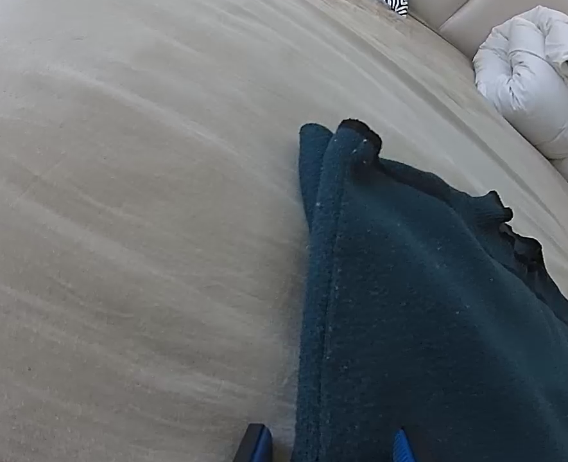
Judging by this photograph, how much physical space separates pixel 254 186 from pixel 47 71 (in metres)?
0.116

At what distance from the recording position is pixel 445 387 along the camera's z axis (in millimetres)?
137

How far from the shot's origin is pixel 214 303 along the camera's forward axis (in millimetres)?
124

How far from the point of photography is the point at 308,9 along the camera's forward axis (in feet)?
1.491

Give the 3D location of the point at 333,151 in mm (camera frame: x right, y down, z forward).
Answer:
(24, -40, 195)

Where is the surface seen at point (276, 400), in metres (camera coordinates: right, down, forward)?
(-0.003, 0.052, 0.114)

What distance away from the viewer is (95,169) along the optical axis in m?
0.131

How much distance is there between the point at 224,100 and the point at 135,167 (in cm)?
8.1

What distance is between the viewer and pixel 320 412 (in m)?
0.110

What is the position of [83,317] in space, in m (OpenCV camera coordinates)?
(-0.057, 0.021, 0.098)

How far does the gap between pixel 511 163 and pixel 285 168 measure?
0.578 m

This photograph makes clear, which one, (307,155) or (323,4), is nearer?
(307,155)

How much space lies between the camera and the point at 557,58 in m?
0.899

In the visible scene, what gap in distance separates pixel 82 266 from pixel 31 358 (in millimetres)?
32

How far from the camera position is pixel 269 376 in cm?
11.8

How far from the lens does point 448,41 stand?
4.592 feet

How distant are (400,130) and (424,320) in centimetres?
22.9

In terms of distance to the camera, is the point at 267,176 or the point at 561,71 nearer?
the point at 267,176

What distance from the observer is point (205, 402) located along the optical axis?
10.2 cm

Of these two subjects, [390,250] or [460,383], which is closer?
[460,383]

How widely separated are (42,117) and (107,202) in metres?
0.052

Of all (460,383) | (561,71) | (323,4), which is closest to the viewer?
(460,383)

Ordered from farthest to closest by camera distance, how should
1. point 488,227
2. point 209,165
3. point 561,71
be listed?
point 561,71
point 488,227
point 209,165
